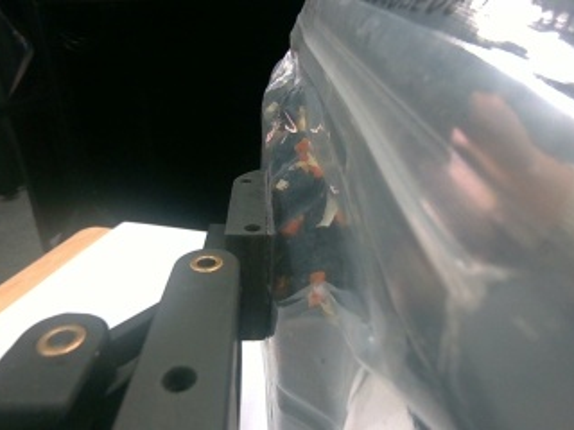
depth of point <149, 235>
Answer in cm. From the lens, point <149, 235> is about 59.2 centimetres away.
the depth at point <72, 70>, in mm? The estimated depth of point <72, 70> from the camera is 1326 millimetres.
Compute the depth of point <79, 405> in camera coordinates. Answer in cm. The z-distance from the camera to point <79, 405> is 4.9 centimetres.
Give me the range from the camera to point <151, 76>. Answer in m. Point <151, 76> appears at a camera distance of 1.233 metres.
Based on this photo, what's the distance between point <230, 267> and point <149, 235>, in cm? Taking depth into account, point <230, 267> and point <149, 235> are 55.7 centimetres apart.
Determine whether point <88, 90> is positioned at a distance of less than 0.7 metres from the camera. No.
